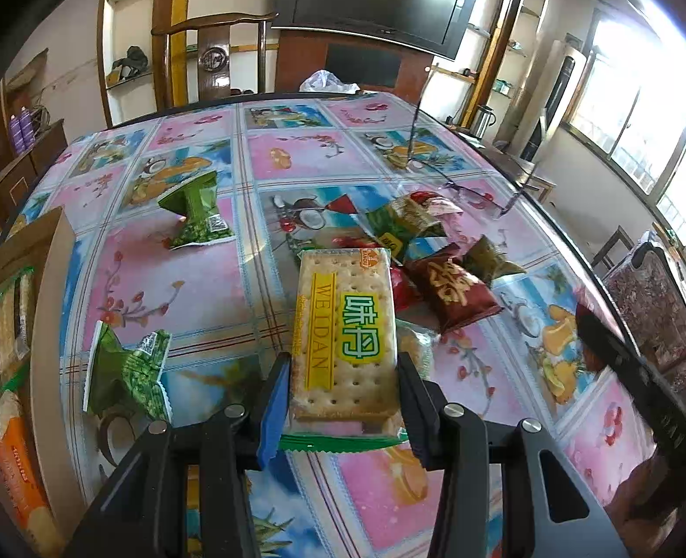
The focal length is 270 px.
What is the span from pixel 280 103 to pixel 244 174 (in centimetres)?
28.2

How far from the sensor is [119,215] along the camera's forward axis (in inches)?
7.35

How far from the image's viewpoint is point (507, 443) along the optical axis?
0.060m

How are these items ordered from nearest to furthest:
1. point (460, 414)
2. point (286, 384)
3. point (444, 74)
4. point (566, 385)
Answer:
point (460, 414), point (286, 384), point (566, 385), point (444, 74)

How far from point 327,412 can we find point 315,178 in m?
0.217

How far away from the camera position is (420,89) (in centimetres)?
153.8

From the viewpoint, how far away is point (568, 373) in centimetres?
15.6

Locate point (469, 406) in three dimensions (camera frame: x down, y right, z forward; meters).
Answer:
(0.076, 0.077, 0.136)

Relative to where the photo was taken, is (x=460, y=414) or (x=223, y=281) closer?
(x=460, y=414)

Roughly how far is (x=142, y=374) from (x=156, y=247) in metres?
0.111

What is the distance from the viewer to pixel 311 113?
38.9 centimetres

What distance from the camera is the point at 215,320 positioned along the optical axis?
0.145 meters

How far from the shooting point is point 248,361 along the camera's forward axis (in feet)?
0.441

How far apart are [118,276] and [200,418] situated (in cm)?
12.6

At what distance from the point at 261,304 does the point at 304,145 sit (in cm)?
22.9

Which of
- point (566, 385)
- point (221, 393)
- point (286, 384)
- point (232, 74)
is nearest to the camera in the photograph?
point (286, 384)

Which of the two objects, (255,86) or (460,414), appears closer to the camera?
(460,414)

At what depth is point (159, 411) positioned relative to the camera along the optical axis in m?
0.094

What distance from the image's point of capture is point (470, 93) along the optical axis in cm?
166.9

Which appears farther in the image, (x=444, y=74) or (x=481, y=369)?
(x=444, y=74)

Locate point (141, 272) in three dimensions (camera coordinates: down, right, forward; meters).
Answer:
(-0.006, -0.147, 0.155)

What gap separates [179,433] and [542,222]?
39.3cm

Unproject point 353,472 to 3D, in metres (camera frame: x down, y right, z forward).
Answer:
(0.094, 0.005, 0.106)
